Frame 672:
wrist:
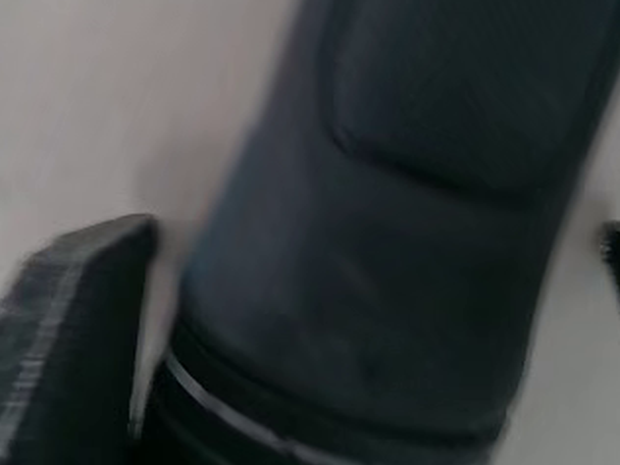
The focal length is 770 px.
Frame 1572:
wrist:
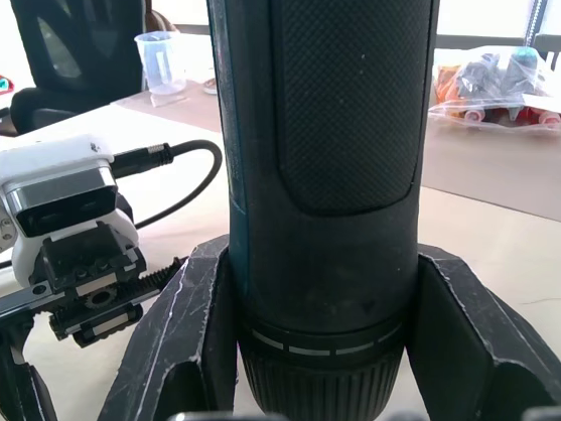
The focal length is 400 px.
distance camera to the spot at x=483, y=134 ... 49.8 cm
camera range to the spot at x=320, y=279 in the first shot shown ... 7.8 cm
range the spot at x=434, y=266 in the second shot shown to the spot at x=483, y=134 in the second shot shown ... 49.3 cm
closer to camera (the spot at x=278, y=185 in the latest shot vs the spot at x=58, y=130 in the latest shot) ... the spot at x=278, y=185 in the latest shot
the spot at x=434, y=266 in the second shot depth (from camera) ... 7.6 cm
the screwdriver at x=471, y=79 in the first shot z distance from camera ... 7.3 cm
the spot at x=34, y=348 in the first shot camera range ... 6.9 cm
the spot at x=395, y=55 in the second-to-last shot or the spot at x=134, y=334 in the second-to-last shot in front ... the spot at x=395, y=55 in the second-to-last shot
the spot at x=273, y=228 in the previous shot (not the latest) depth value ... 7.9 cm
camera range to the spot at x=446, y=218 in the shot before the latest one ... 7.9 cm
